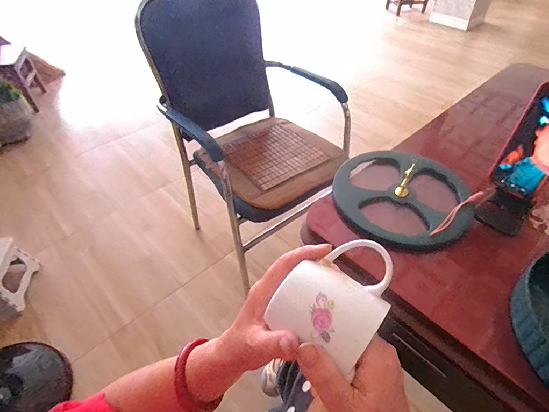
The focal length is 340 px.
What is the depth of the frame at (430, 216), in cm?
59.7
